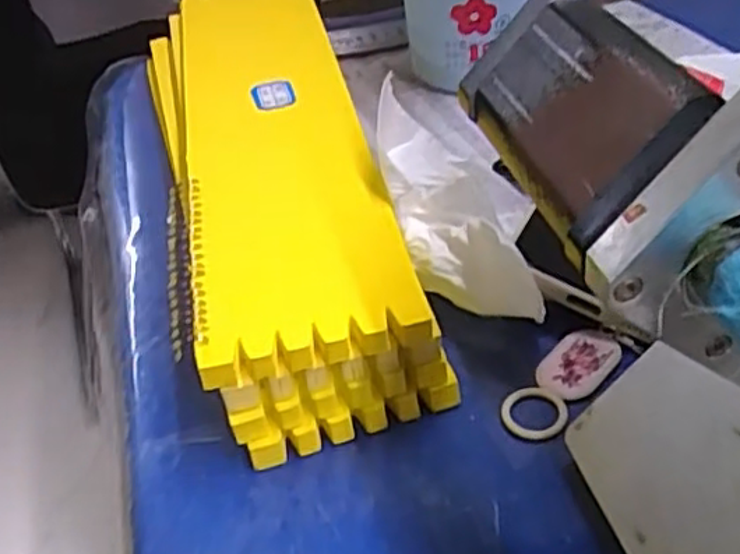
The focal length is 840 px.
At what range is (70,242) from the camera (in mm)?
1510

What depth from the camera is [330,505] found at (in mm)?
294

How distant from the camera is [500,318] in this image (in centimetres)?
34.2

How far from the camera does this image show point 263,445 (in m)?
0.302

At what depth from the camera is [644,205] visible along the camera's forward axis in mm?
154

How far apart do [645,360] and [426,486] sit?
0.086 metres

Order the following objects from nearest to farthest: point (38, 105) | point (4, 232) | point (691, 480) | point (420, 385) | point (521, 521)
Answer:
point (691, 480) → point (521, 521) → point (420, 385) → point (38, 105) → point (4, 232)

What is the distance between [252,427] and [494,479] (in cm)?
8.6

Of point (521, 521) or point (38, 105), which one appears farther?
point (38, 105)

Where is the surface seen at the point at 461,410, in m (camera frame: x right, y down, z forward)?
(0.035, 0.050, 0.318)

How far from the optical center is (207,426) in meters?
0.323

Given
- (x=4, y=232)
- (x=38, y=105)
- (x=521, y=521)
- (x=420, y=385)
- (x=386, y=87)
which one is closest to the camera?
(x=521, y=521)

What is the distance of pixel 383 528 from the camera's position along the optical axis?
0.283 metres

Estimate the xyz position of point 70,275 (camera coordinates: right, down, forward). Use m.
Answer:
(-0.534, -0.003, 1.521)

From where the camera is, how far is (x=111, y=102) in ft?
1.784

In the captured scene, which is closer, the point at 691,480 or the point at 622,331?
the point at 691,480

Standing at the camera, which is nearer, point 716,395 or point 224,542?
point 716,395

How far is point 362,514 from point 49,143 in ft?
2.910

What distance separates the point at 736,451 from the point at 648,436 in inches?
1.18

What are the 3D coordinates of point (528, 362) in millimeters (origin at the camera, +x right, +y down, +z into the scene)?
(63, 34, 332)

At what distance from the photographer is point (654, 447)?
0.260 meters

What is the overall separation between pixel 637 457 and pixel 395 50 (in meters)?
0.367

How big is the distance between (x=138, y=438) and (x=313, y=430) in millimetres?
71
